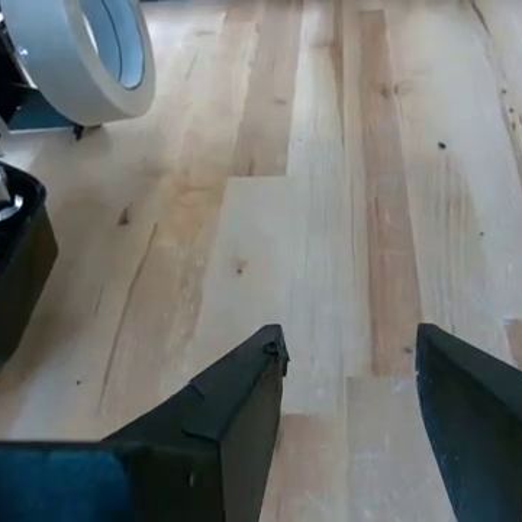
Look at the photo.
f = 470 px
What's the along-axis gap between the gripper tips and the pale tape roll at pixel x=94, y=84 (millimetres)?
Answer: 212 millimetres
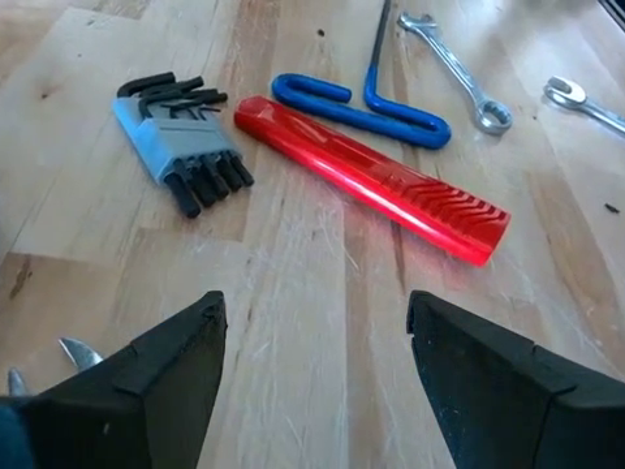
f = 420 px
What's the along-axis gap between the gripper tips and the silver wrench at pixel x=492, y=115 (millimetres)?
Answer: 172 millimetres
